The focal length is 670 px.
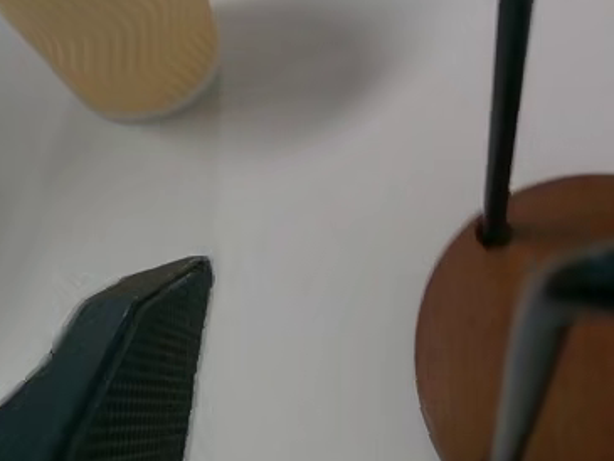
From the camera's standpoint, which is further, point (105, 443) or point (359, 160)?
point (359, 160)

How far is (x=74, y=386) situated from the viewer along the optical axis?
0.067m

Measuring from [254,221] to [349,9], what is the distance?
0.099 metres

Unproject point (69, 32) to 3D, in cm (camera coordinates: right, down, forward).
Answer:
(-7.4, -6.2, 21.0)

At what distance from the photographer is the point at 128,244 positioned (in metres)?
0.221

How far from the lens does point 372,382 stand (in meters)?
0.180

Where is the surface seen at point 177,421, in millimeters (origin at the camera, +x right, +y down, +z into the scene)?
(-16, 24, 86)

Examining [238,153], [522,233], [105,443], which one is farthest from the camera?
[238,153]

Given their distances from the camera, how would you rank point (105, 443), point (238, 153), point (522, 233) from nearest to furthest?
1. point (105, 443)
2. point (522, 233)
3. point (238, 153)

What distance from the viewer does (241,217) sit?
8.61 inches

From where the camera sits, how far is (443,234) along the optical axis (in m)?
0.200

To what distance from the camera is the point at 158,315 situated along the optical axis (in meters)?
0.081

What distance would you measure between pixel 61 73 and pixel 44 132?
0.029 m

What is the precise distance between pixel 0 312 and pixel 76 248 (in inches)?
1.14

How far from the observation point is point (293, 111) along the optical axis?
237 mm

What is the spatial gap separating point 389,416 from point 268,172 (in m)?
0.092

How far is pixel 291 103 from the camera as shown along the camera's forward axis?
239 mm

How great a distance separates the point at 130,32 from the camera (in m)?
0.211

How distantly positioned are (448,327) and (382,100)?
91 millimetres

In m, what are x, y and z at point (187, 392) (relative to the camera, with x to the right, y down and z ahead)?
(-0.015, 0.021, 0.090)

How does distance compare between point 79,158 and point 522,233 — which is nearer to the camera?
point 522,233

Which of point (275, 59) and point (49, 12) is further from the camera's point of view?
point (275, 59)

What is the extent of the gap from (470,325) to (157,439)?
4.56 inches
